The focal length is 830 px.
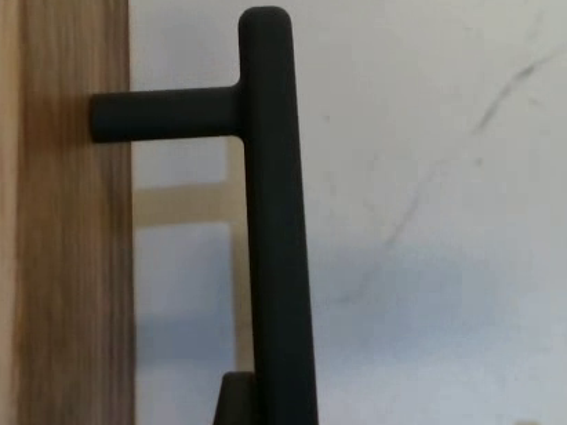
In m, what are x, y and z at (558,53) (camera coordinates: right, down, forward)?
(0.095, -0.055, 0.294)

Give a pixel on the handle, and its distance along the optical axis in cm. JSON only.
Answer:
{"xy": [273, 262], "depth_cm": 19.1}

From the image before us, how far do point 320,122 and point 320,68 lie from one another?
20 millimetres

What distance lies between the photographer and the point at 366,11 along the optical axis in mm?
302

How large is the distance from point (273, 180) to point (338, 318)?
87 mm

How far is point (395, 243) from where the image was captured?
277 millimetres

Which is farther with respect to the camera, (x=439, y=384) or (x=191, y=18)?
(x=191, y=18)

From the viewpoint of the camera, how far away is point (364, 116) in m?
0.290

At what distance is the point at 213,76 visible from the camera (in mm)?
297

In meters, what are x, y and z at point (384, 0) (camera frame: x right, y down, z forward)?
(0.036, -0.076, 0.303)

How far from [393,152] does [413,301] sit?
0.052 meters

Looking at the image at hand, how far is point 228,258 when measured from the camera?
0.278m

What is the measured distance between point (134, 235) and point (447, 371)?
113 millimetres

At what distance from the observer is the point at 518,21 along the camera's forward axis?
0.979 ft

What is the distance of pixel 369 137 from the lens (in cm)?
28.8

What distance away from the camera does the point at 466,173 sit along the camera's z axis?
0.283 m

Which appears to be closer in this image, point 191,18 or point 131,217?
point 131,217

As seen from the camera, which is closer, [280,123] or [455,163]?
[280,123]
